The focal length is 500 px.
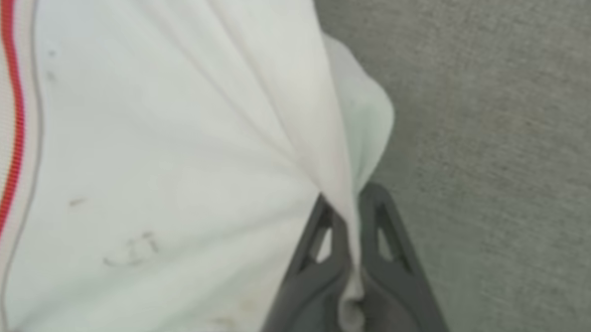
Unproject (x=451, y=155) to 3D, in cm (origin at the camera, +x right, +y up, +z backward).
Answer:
(4.7, 0.3, -14.3)

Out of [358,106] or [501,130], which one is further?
[501,130]

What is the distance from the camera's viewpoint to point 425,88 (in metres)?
0.14

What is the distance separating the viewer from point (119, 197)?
14.2 cm

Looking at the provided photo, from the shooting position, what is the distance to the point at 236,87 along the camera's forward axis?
132mm

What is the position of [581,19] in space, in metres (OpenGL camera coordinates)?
(0.090, 0.046, -0.145)

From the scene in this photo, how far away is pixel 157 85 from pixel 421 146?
3.03 inches

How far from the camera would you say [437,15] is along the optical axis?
0.14m

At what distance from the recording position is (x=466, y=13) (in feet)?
0.48

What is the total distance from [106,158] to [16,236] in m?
0.03

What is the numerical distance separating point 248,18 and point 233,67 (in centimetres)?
1.3

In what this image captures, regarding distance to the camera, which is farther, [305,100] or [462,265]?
[462,265]

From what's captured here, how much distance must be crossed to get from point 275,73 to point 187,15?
3.1 centimetres

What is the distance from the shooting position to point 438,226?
14.2 centimetres

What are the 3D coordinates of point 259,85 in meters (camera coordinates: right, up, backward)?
(-0.009, 0.021, -0.128)

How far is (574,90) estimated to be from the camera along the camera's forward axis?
14.4 cm

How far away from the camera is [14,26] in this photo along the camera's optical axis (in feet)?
0.47

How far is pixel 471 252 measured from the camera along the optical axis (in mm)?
142

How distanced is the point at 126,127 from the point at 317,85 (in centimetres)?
5.8

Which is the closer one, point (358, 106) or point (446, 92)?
point (358, 106)

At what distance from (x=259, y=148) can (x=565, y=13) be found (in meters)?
0.10
